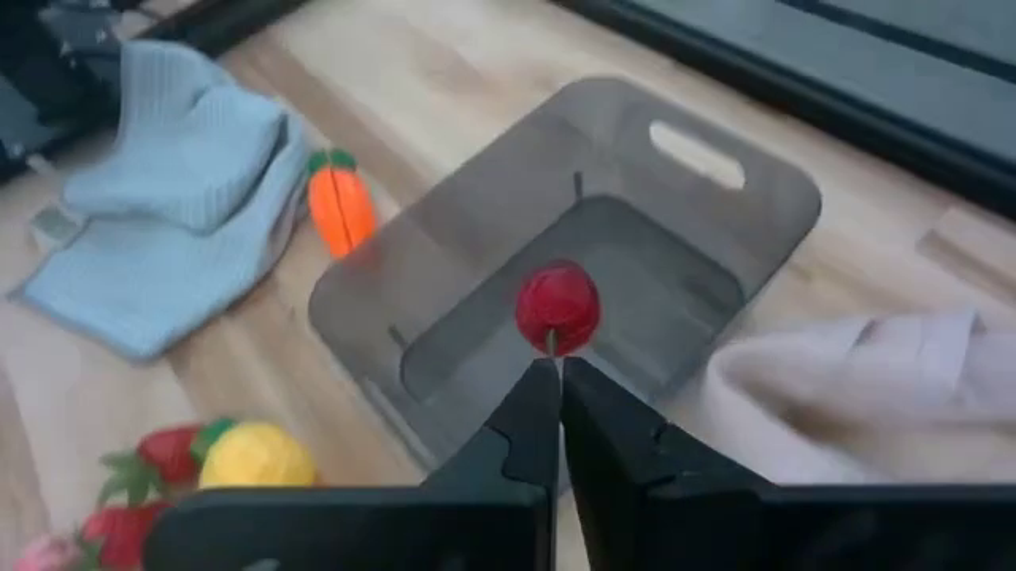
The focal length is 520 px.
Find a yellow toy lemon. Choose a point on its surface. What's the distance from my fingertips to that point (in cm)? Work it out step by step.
Where the fingertips would meet: at (560, 376), depth ≈ 10.9 cm
Yellow toy lemon: at (259, 457), depth ≈ 23.5 cm
Forward = object depth - fingertip depth = 23.5 - 10.9 = 12.6 cm
Right of the fingertips ≈ -12.5 cm
Down from the fingertips ≈ 5.9 cm
Total distance = sqrt(forward^2 + right^2 + down^2) = sqrt(12.6^2 + (-12.5)^2 + 5.9^2) = 18.7 cm
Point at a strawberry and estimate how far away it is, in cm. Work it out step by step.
Position in the image: (153, 467)
Edge pixels: (142, 439), (161, 493)
Apparent span = sqrt((161 - 142)^2 + (493 - 439)^2) = 57 px
True span ≈ 2.9 cm
Depth = focal length * true span / apparent span = 520 * 2.9 / 57 = 26.5 cm
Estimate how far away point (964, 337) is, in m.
0.199
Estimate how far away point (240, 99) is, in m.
0.401
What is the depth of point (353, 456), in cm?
27.2
